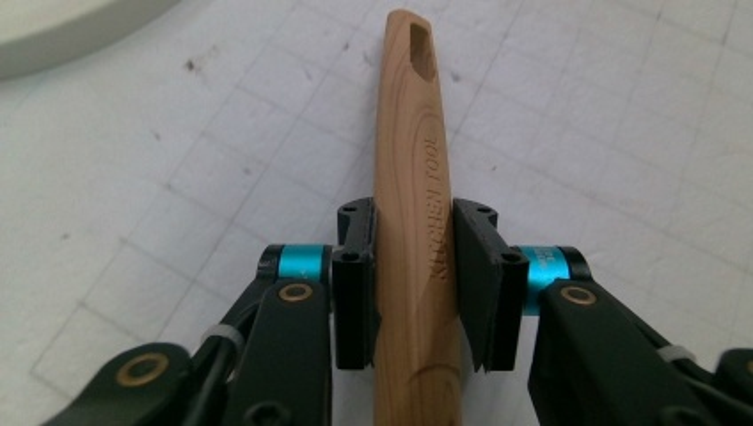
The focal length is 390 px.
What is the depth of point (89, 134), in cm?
12.1
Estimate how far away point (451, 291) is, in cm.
8.4
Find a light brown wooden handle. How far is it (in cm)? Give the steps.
Location: (412, 220)
Edges: (377, 217), (450, 217)
Size in the image = 450 − 377 = 73 px
Actual size ≈ 1.7 cm
Depth = focal length × actual size / size in the image = 390 × 1.7 / 73 = 9.1 cm
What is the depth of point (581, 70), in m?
0.13
